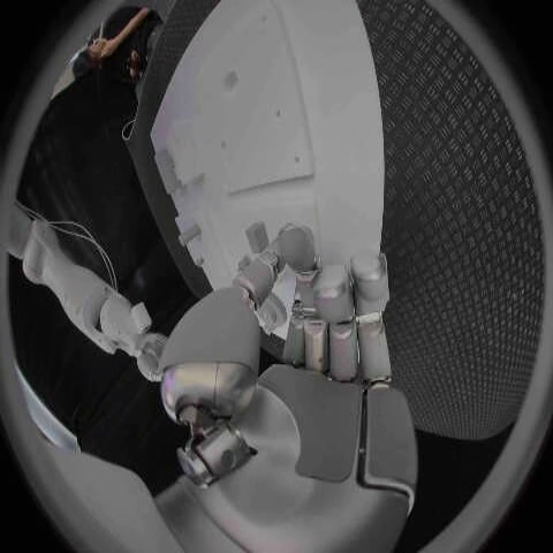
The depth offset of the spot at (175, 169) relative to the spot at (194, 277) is -31.5 cm.
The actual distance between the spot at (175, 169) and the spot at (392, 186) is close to 27.4 cm.
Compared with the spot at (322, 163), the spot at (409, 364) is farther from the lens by 4.1 cm.
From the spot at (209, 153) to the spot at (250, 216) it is 8.2 cm.
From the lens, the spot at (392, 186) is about 8.5 cm away.
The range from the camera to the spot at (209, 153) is 15.3 cm.
